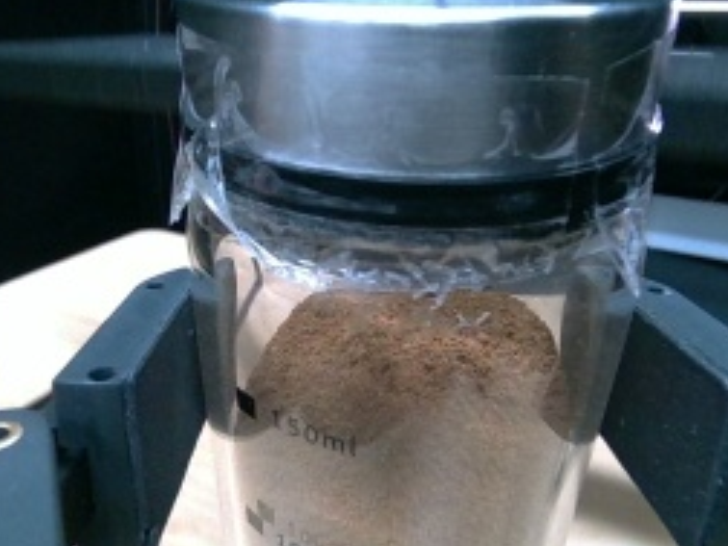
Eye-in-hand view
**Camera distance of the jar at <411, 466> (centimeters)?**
7.4 centimeters

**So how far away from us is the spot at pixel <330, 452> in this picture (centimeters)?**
7.5 centimeters

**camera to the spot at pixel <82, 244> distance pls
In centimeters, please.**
138.5 centimeters

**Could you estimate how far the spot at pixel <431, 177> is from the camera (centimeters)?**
6.1 centimeters

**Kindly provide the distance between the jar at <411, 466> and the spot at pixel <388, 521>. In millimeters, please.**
9 millimeters

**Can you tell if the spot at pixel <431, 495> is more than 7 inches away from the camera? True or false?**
false

